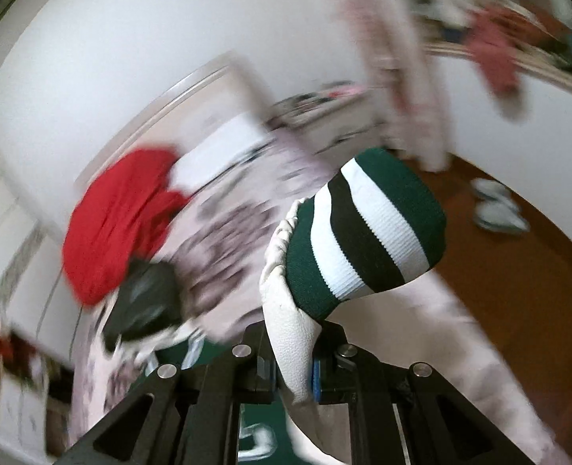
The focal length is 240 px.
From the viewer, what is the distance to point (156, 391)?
0.05m

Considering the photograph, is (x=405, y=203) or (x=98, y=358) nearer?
(x=405, y=203)

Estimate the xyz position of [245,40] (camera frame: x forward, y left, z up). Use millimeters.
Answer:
(1121, 254, 1166)

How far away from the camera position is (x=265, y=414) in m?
0.25

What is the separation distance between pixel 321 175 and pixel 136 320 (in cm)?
54.7

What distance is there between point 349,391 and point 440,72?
4.122ft

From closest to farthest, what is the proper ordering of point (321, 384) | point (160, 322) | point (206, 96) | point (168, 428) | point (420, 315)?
point (168, 428), point (321, 384), point (420, 315), point (160, 322), point (206, 96)

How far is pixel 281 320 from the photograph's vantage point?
76 mm

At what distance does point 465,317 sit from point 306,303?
0.29 meters

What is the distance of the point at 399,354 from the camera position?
0.796 ft

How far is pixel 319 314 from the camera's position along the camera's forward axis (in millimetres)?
73

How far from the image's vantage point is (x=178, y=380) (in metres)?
0.06

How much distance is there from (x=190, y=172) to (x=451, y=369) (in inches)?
43.44

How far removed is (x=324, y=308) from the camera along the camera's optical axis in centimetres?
7.2

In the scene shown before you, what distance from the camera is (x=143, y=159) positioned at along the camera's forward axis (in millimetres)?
1094

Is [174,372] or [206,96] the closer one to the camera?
[174,372]

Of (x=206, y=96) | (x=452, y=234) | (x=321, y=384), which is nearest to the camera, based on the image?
(x=321, y=384)

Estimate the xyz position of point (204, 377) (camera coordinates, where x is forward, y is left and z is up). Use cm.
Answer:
(6.3, 2.6, -4.5)

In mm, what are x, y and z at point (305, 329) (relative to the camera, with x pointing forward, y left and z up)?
(73, -6, -31)

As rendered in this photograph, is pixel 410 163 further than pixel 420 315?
Yes

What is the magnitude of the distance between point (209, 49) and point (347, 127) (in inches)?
37.61

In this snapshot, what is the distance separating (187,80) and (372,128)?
1.14 meters

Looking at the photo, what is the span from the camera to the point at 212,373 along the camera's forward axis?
0.07 meters
